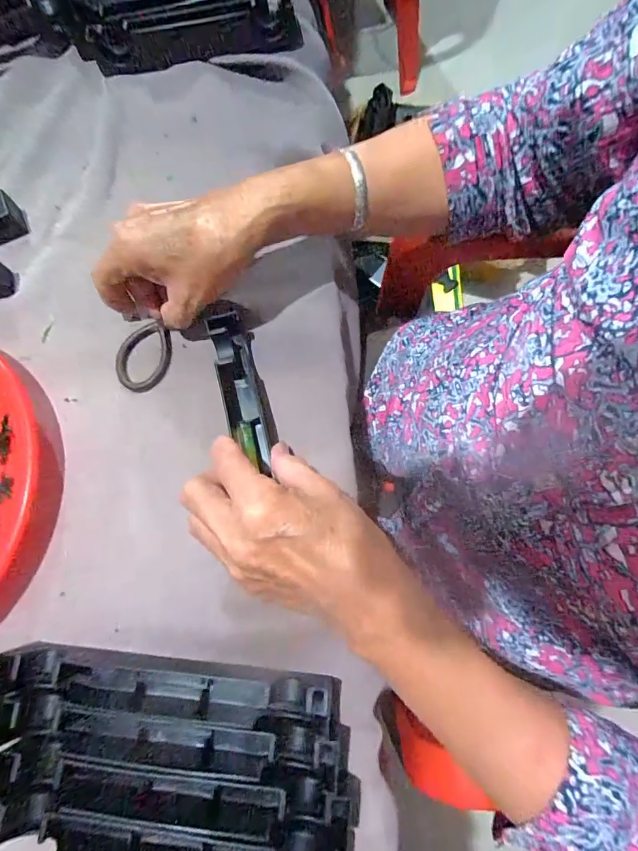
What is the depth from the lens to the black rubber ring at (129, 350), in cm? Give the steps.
Edge pixels: (145, 325), (145, 392)
True size parallel to the image plane ≈ 5.2 cm
Size in the image = 392 − 325 = 67 px
Focal length ≈ 410 px
Depth = focal length × true size / size in the image = 410 × 5.2 / 67 = 31.8 cm
